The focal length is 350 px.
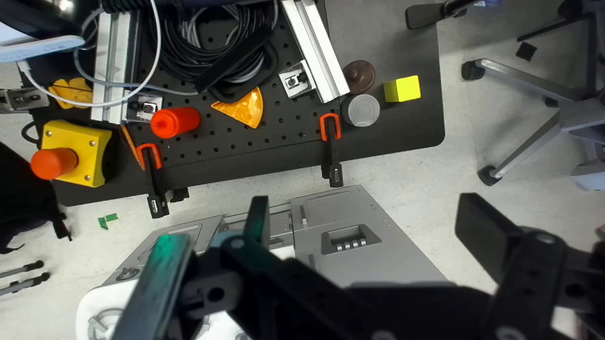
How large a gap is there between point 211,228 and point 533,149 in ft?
3.499

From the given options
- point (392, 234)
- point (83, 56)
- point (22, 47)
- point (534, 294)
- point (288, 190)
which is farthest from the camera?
point (288, 190)

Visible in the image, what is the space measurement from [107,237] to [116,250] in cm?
6.1

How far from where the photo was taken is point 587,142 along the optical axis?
4.223ft

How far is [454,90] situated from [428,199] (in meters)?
0.410

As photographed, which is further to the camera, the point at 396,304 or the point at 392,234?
the point at 392,234

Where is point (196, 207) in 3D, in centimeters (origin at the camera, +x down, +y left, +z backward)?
(13.7, 39.0, -128.0)

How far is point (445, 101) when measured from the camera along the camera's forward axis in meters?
1.248

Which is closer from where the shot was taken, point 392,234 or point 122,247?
point 392,234

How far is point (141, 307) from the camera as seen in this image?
86mm

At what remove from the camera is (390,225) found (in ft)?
2.757

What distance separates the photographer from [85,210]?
1.264 m

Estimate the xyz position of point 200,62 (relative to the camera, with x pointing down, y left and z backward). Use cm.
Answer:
(-14.6, 13.7, -46.6)

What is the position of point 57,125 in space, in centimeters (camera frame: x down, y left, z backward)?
(-5.9, 32.3, -45.8)

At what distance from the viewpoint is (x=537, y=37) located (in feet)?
3.970

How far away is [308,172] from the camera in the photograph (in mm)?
1276

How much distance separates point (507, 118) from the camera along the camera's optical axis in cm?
126.8

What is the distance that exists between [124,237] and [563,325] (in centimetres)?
181.2

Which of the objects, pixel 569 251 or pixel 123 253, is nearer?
pixel 569 251

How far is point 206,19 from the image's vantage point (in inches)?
18.55

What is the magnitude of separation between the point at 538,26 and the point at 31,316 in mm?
2147

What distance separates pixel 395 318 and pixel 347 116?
1.354 ft

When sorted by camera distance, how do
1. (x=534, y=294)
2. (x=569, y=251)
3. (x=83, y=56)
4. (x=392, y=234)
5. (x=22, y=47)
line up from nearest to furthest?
(x=534, y=294), (x=569, y=251), (x=22, y=47), (x=83, y=56), (x=392, y=234)
